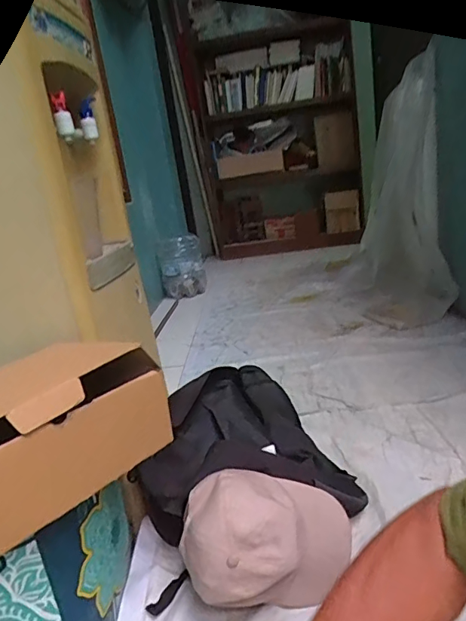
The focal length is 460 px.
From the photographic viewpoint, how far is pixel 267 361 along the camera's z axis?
1557 mm

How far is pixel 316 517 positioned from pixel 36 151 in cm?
66.7

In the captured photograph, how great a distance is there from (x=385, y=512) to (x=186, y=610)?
1.251 ft

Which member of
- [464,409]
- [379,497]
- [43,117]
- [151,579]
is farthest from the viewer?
[464,409]

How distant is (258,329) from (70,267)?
1.177 metres

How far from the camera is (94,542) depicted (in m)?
0.612

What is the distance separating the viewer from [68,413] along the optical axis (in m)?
0.484

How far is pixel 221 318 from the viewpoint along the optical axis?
207.7 cm

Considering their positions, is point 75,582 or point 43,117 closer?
point 75,582

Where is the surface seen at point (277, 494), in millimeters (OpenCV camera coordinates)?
(64, 264, 663)

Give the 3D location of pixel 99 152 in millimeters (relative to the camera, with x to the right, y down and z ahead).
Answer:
(-252, -299, 876)

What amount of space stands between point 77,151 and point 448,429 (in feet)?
3.173

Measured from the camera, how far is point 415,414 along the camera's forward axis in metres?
1.106

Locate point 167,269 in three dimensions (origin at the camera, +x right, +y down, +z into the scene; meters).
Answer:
(-0.348, -0.217, 2.444)

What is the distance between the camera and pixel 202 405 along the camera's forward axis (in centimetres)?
95.3

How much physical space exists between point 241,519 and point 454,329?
1184 millimetres

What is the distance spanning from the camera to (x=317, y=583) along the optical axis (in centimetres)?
66.4

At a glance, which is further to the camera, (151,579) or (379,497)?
(379,497)

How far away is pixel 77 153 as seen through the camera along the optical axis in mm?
906

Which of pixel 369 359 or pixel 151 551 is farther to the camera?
pixel 369 359

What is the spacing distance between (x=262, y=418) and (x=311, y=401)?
39.5cm

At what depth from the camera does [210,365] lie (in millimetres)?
1587

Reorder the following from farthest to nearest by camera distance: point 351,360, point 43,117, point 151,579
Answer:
point 351,360
point 151,579
point 43,117
